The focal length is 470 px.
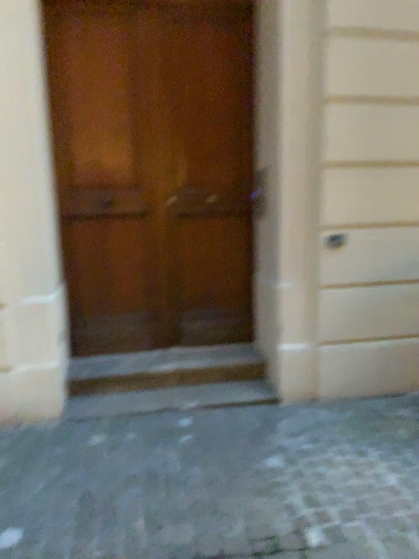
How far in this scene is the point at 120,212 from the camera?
326cm

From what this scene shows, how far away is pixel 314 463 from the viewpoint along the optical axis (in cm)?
237

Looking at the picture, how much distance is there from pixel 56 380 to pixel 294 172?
192 centimetres

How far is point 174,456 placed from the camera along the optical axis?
2.40 m

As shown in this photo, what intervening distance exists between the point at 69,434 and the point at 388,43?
293cm

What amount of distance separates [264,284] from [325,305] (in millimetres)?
463

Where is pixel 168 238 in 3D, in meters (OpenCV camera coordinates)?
(-0.29, -0.25, 3.36)

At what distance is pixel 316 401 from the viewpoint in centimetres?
308

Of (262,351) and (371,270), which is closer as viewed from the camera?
(371,270)

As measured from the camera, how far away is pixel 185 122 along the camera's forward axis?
128 inches

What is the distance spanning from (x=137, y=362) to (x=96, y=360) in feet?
0.91

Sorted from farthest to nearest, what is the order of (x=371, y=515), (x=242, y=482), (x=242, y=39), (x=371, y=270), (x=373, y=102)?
(x=242, y=39) → (x=371, y=270) → (x=373, y=102) → (x=242, y=482) → (x=371, y=515)

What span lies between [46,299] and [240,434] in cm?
136

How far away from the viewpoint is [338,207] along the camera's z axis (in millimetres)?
2928

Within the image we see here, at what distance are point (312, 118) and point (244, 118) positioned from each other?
2.09ft

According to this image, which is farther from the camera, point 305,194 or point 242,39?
point 242,39

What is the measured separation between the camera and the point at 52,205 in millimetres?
2719

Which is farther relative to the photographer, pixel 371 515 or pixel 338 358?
pixel 338 358

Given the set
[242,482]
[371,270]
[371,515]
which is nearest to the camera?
[371,515]

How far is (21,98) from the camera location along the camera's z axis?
254 centimetres

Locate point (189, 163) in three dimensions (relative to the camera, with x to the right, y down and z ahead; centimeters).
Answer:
(-13, -78, 331)

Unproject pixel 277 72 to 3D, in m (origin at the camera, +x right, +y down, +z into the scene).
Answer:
(0.41, -1.22, 2.83)

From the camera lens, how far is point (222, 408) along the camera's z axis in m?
2.94
